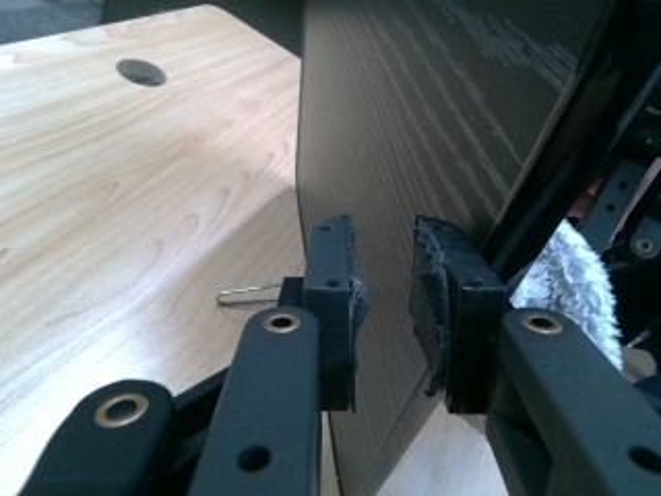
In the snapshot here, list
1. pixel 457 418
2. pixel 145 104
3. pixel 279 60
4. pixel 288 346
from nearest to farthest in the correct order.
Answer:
pixel 288 346
pixel 457 418
pixel 145 104
pixel 279 60

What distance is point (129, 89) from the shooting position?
446 millimetres

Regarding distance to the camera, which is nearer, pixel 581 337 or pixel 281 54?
pixel 581 337

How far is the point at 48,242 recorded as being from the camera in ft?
0.987

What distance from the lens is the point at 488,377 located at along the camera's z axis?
8.0cm

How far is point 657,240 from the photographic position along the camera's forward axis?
0.157 metres

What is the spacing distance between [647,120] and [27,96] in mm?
442

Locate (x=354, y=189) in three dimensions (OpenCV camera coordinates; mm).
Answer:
(12, -30, 231)

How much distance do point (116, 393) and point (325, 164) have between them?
0.253 m

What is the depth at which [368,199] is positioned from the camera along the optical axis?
0.204m

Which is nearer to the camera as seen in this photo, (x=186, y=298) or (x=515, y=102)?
(x=515, y=102)

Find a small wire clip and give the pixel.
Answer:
(246, 296)

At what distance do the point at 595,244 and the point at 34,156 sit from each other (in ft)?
1.240

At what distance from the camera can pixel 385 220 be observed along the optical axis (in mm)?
182

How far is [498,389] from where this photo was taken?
7.6cm

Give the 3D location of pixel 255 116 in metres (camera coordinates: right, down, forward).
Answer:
(-0.084, -0.147, 0.505)

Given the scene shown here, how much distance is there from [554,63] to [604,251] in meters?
0.123

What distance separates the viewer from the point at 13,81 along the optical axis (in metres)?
0.388
